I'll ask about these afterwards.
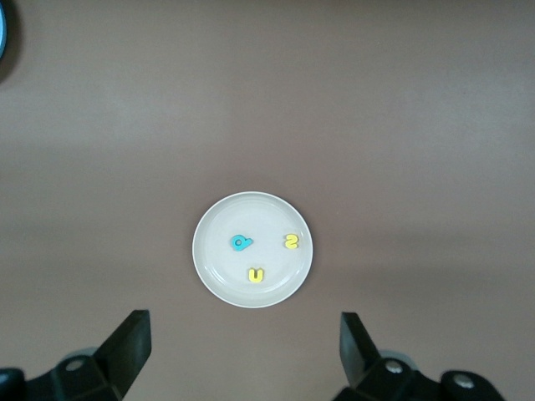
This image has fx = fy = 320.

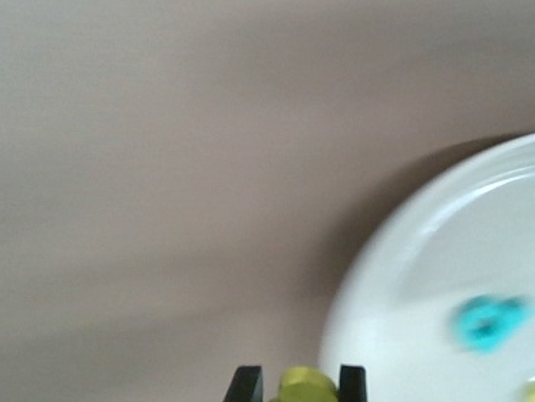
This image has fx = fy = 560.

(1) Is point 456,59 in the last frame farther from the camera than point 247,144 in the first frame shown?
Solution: No.
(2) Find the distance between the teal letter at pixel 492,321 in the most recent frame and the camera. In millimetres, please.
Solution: 240
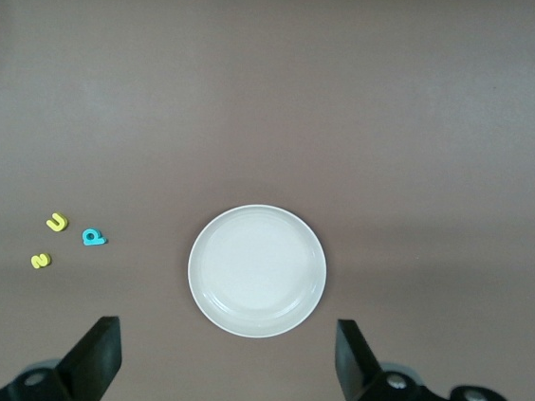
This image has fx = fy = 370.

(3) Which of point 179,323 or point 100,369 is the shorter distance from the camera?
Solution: point 100,369
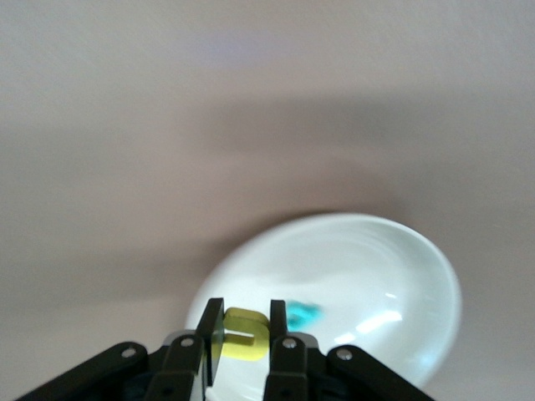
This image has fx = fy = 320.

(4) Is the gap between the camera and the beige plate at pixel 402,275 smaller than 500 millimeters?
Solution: Yes.
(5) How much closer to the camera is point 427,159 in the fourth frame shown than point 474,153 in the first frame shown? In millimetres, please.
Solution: 305
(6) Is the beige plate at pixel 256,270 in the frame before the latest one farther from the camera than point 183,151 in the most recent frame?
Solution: Yes.
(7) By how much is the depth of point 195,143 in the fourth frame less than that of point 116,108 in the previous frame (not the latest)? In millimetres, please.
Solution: 320
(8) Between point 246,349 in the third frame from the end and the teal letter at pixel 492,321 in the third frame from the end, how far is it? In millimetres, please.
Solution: 112
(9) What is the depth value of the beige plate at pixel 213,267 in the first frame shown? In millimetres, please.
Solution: 552
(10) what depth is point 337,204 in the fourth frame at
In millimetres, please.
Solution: 221
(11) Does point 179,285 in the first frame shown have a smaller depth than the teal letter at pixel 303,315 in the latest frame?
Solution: No.
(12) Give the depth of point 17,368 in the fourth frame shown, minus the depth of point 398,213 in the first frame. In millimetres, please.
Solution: -299
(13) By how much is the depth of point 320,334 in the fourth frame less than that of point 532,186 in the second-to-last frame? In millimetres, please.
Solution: 283
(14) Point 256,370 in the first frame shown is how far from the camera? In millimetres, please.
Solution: 585
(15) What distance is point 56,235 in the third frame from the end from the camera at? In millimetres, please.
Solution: 230
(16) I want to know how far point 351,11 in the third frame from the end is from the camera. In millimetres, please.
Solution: 203
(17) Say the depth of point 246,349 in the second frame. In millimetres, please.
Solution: 251
